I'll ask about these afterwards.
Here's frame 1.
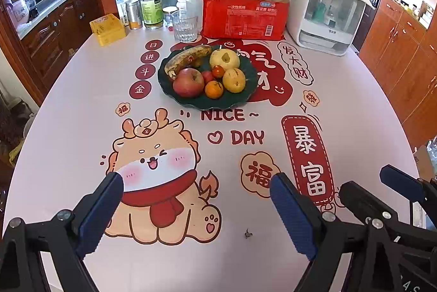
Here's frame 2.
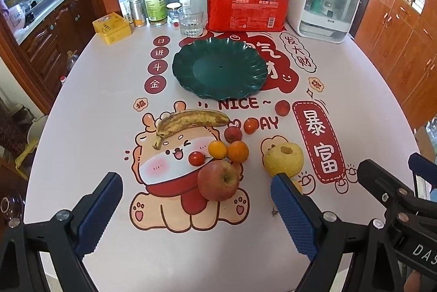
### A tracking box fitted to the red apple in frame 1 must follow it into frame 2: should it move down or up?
down

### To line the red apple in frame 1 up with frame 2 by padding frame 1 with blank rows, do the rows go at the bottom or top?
top

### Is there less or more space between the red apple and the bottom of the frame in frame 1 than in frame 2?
more

